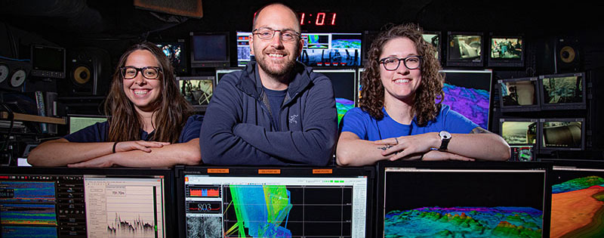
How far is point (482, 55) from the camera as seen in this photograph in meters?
3.38

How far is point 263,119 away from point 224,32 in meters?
2.42

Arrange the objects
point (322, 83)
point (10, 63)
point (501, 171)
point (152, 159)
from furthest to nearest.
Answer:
point (10, 63) > point (322, 83) > point (152, 159) > point (501, 171)

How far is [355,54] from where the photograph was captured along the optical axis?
3.35 metres

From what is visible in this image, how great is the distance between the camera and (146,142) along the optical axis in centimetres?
118

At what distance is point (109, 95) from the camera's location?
5.08 ft

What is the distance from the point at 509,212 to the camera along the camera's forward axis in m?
0.86

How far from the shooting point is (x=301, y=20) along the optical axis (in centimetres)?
351

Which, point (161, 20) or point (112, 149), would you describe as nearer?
point (112, 149)

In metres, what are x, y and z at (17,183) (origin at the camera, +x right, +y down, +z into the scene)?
(-0.86, 0.19, 0.91)

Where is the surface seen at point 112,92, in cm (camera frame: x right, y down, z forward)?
(-97, -13, 153)

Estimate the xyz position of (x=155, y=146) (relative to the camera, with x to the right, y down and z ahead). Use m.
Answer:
(-0.57, 0.11, 1.16)

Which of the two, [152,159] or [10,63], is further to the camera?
[10,63]

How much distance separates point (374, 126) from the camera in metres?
1.47

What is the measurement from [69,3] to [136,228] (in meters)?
2.96

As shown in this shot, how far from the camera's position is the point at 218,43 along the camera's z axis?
11.2ft

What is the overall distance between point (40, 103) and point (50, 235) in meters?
2.72

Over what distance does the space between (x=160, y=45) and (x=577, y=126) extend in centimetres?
450

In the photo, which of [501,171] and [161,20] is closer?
[501,171]

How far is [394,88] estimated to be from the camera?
1.43 metres

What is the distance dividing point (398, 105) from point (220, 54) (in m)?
2.45

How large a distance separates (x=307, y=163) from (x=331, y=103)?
32cm

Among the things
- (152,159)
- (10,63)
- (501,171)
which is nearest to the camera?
(501,171)
